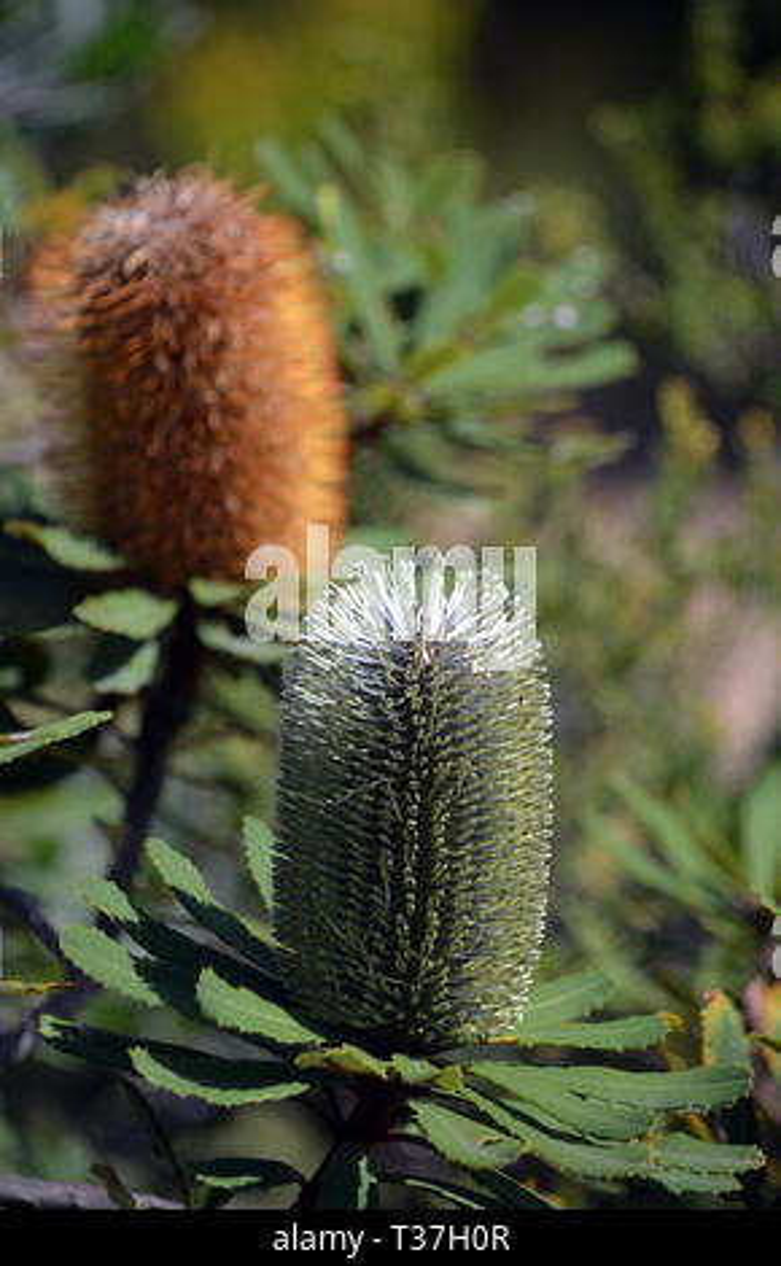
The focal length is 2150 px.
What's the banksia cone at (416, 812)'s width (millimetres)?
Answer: 65
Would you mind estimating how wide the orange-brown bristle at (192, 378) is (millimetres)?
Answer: 83
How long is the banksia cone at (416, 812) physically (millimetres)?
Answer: 117
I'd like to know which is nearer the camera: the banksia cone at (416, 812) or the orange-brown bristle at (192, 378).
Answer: banksia cone
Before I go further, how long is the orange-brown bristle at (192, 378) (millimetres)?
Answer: 120
